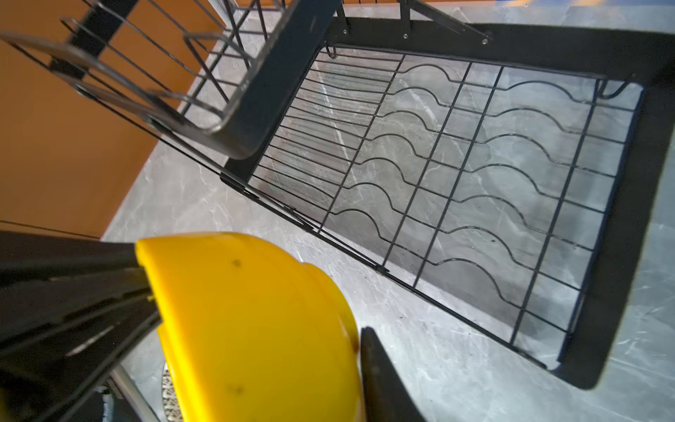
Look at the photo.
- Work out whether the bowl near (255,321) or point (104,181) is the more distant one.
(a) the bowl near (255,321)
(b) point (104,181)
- b
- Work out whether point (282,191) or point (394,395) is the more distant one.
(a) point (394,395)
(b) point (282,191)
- b
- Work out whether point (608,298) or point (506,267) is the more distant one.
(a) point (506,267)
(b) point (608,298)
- a
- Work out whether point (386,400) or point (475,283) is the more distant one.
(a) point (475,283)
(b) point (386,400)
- a
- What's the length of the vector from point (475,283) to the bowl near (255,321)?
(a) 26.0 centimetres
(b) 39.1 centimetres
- a
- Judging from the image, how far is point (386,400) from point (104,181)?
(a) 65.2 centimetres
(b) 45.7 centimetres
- a
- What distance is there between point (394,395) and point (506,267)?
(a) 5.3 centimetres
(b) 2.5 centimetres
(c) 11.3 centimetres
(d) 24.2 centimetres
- d
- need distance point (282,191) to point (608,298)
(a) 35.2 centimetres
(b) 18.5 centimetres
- a
